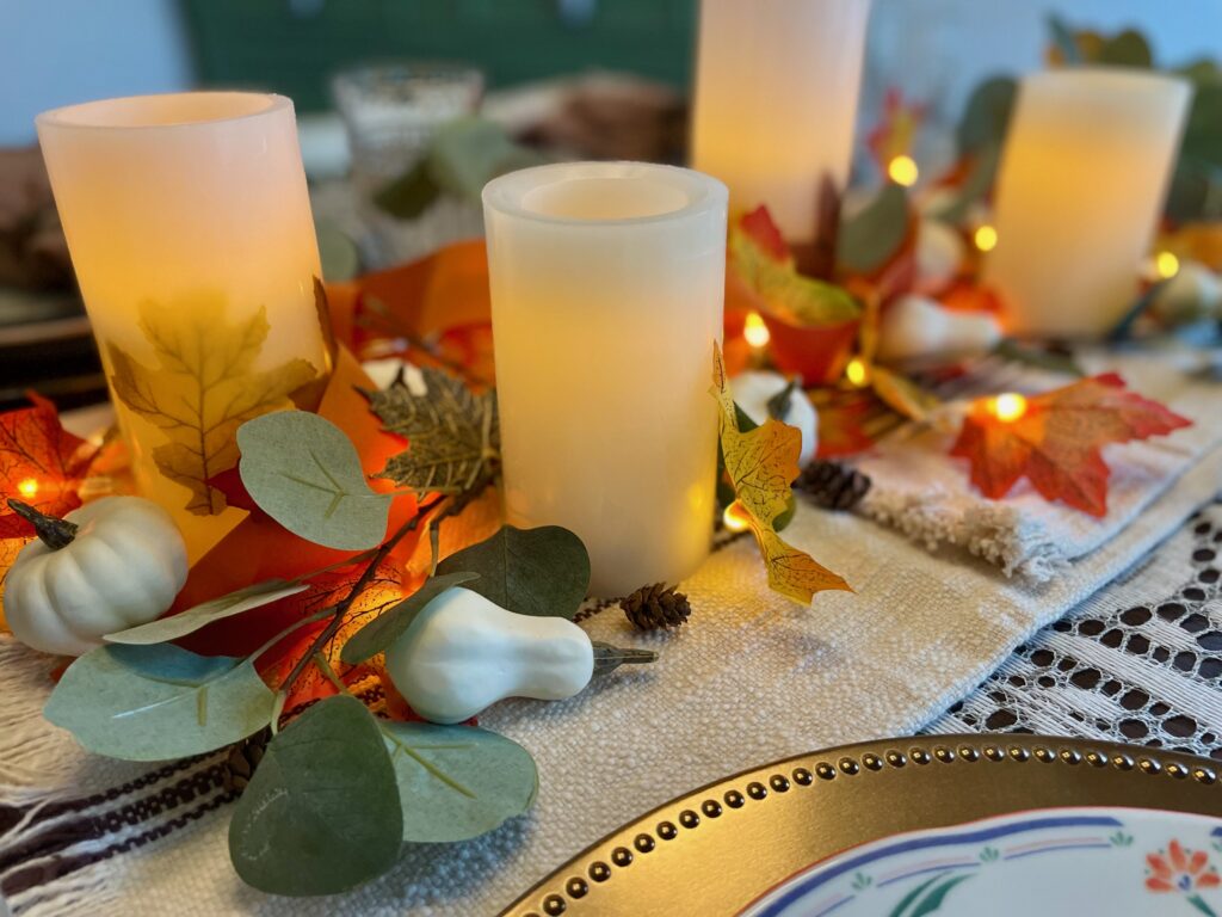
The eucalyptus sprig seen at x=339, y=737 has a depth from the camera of 338 millimeters.
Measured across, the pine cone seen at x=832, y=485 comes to 18 millimeters.
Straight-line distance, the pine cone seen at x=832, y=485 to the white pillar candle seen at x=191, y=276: 240 millimeters.
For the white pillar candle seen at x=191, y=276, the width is 73 millimeters.
